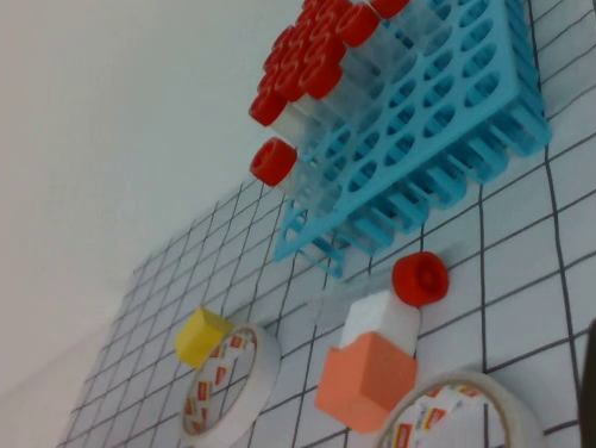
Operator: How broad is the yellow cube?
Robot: About 2.9 cm, judging by the image.
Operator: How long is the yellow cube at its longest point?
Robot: 4.1 cm end to end.
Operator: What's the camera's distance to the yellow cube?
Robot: 54.8 cm from the camera.
